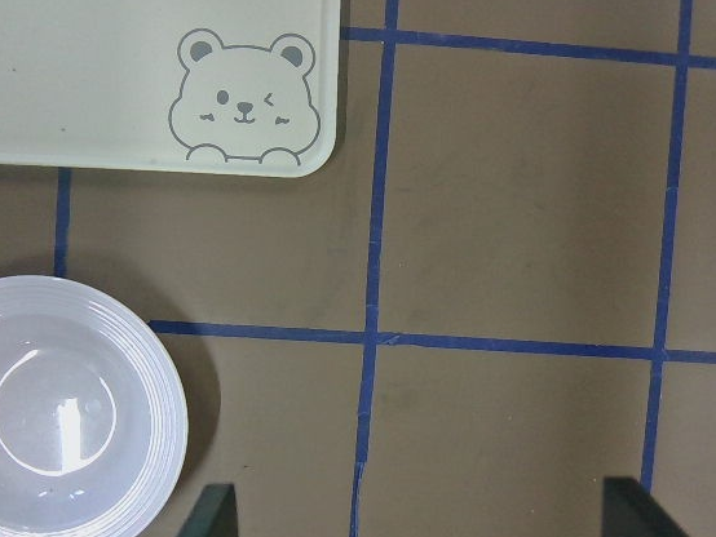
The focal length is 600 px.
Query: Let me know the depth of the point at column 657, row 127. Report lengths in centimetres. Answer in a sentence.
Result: The point at column 657, row 127 sits about 47.8 cm away.
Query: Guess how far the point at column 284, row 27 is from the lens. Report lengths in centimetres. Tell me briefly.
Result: Approximately 46.7 cm.
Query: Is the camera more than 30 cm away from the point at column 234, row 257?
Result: yes
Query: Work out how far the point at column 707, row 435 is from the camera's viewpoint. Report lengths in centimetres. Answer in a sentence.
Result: I'd estimate 48.8 cm.
